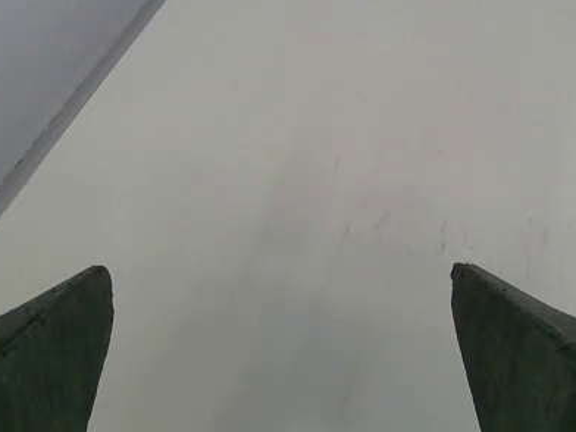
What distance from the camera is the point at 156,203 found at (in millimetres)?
320

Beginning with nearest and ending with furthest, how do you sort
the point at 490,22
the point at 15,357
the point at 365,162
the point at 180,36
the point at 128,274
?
1. the point at 15,357
2. the point at 128,274
3. the point at 365,162
4. the point at 490,22
5. the point at 180,36

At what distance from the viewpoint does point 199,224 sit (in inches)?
12.09

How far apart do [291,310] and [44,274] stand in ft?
0.442

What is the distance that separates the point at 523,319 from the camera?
0.105 m

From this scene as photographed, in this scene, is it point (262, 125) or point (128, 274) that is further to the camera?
point (262, 125)

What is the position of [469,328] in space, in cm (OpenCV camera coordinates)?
(4.3, 2.7, 13.6)

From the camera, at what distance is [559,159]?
0.300 meters

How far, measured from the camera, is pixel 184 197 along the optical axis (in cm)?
32.0

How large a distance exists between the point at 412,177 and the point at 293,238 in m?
0.073

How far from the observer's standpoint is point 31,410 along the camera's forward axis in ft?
0.338

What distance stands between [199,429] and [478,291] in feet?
0.513

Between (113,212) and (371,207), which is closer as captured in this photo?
(371,207)

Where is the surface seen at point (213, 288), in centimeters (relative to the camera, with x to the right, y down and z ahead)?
(-3.6, 3.6, 28.2)

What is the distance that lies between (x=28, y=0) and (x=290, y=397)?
0.326 meters

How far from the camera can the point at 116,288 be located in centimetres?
29.0

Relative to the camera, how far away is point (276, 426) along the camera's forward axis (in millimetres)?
238

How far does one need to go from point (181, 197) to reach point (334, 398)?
141 mm

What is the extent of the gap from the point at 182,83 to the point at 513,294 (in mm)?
304

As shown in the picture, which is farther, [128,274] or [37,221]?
[37,221]

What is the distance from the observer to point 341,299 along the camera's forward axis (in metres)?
0.269

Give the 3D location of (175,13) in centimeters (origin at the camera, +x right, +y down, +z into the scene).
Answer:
(-8.5, -15.2, 42.9)

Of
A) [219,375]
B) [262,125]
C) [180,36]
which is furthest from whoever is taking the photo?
[180,36]
